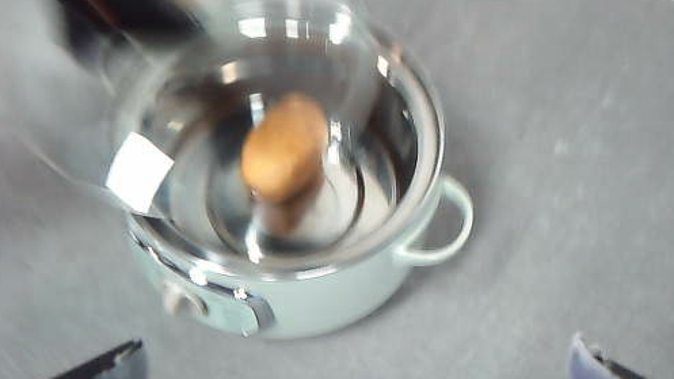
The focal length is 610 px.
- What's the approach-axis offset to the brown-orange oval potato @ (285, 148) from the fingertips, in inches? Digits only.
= 13.4
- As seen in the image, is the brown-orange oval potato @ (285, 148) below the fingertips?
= no
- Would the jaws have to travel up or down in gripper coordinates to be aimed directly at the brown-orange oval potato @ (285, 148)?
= down
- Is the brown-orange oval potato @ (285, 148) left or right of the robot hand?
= left
